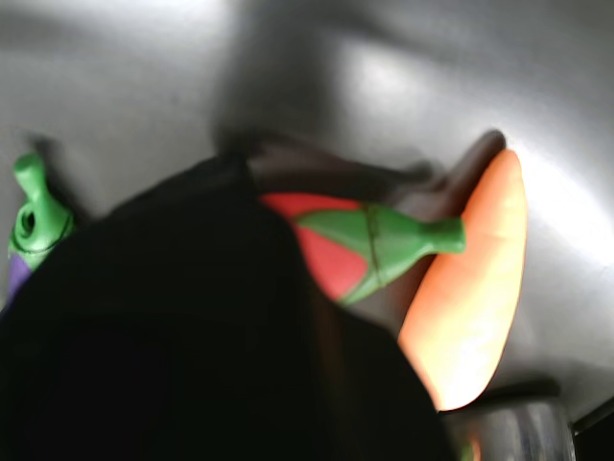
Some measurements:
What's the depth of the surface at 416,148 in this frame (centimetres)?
roughly 12.2 centimetres

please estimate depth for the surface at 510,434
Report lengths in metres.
roughly 0.222 metres

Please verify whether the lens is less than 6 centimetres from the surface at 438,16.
no

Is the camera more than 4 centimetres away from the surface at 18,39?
yes

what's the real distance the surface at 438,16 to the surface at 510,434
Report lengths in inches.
roughly 10.2 inches

